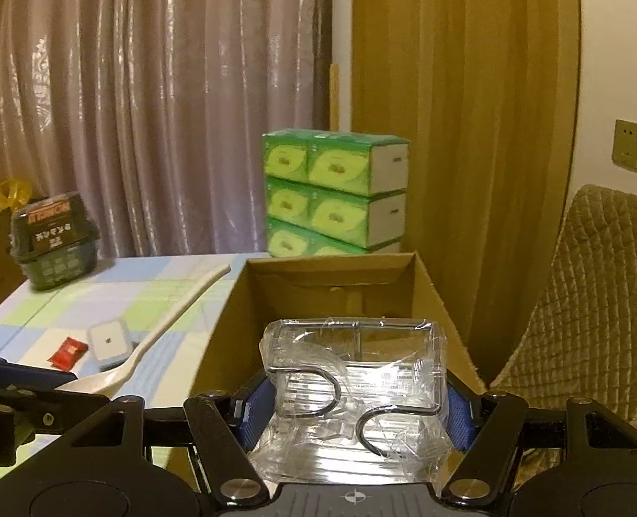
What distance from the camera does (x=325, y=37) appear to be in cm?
136.4

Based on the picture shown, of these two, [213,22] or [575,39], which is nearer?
[575,39]

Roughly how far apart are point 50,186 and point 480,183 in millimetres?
1812

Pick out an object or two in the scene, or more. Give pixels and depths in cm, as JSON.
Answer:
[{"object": "quilted chair", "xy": [617, 308], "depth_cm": 52.3}, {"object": "dark basket", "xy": [55, 240], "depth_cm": 67.7}, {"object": "box", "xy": [230, 319], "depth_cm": 39.1}]

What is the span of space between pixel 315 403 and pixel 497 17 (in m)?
0.81

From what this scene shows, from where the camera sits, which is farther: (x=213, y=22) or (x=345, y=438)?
(x=213, y=22)

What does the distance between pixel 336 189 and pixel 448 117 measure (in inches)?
11.90

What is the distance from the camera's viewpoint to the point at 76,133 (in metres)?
1.46

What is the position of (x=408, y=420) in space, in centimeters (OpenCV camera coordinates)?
(2.9, 5.3, 11.8)

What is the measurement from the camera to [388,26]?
0.64 meters

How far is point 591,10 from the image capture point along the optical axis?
22.09 inches

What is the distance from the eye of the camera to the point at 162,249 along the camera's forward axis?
1.69m

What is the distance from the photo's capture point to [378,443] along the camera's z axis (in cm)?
11.6

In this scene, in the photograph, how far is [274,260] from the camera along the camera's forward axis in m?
0.48

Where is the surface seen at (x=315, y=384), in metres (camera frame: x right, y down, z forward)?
(-0.001, 0.042, 0.126)

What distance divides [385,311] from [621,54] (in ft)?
2.25

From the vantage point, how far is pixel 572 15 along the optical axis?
0.60 metres

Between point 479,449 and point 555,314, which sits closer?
point 479,449
